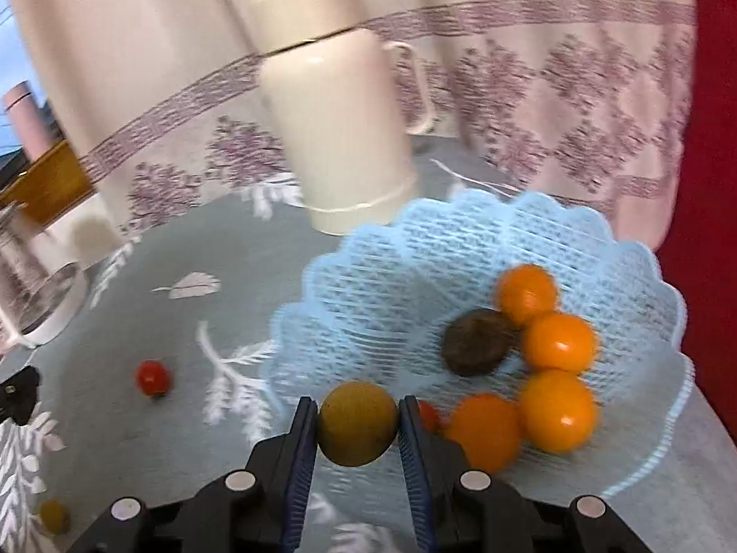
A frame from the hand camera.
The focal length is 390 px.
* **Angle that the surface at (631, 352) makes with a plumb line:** 41 deg
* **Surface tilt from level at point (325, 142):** 87 deg
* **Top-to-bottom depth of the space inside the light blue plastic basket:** 5.2 cm
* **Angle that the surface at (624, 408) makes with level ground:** 51 deg
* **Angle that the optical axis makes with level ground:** 38 deg
